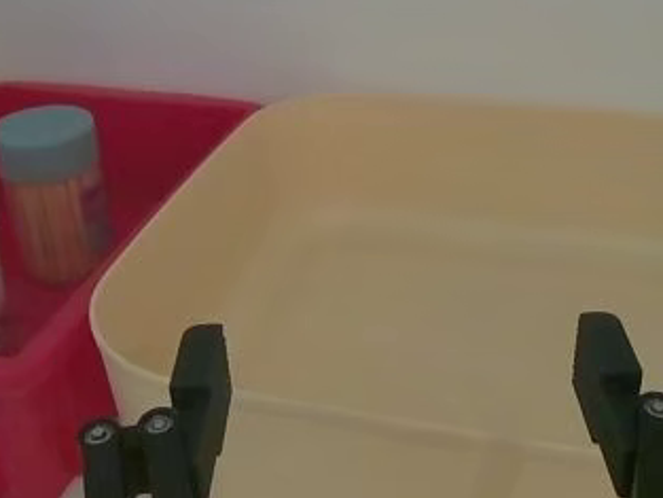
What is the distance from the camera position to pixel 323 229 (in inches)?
17.13

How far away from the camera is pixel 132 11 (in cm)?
46.3

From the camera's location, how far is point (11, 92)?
0.480 meters

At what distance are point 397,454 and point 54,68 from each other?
0.369 meters

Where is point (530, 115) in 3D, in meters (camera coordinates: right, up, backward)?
(0.094, 0.063, -0.387)

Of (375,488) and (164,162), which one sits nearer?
(375,488)

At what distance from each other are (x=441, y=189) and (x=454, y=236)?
25 mm

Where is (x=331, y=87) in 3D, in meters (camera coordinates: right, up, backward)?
(0.000, 0.089, -0.452)

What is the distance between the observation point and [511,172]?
0.413 m

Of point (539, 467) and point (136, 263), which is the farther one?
point (136, 263)

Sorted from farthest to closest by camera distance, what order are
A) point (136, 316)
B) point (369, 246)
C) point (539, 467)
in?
point (369, 246)
point (136, 316)
point (539, 467)

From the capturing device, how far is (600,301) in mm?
368

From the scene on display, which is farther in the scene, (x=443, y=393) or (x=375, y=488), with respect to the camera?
(x=443, y=393)

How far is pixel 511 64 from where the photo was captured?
410 millimetres

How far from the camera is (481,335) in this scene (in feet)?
1.185

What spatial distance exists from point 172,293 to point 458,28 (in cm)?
19.6

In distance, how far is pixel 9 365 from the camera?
269mm

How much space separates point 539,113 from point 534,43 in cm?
3.9

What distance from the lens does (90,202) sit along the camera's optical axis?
0.403m

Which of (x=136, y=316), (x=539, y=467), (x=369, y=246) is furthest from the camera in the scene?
(x=369, y=246)

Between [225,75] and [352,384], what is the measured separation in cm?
20.9

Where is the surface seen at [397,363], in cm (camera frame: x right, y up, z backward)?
(2.7, -4.7, -35.1)

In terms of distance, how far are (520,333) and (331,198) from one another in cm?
13.3
